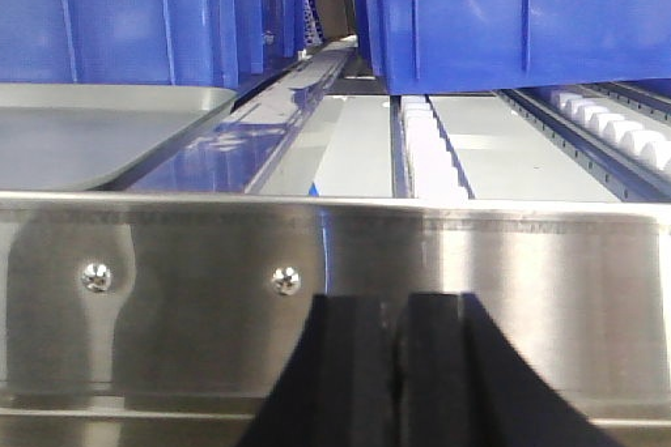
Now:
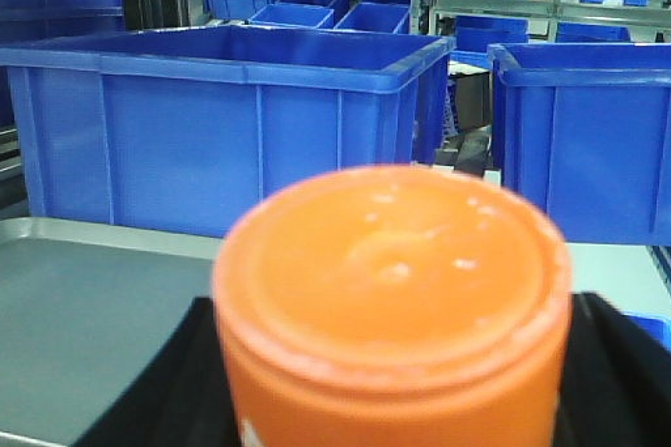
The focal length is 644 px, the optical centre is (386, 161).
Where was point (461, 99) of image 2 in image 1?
[322, 4]
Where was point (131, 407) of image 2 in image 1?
on the gripper
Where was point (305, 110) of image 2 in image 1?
out of view
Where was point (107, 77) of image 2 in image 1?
out of view
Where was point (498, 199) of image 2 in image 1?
moved
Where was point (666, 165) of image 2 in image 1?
out of view
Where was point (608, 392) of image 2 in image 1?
on the gripper
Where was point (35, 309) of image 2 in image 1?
out of view
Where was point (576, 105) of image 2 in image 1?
out of view
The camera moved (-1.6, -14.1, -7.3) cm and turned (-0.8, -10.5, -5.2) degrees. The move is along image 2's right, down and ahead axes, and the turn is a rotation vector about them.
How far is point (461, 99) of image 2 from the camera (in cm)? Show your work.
Same point in image 1: (322, 4)
Lens distortion: small
With the camera's turn undone = (322, 4) rotated by (0.8, 10.5, 5.2) degrees = (455, -5)
Disparity in y = -5 - 99 = -104 px
Pixels from centre = -5 - 161 = -166 px
Depth = (focal length * move down - pixels from centre * move ahead) / disparity = (644 * (-14.1) - (-166) * (-7.3)) / (-104) = (-9080.4 - 1211.8) / (-104) = -10292.2 / (-104) = 99.0 cm
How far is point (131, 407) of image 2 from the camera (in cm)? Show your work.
Same point in image 1: it moves with the camera, so can't triangulate
Estimated depth ~ 8.8 cm
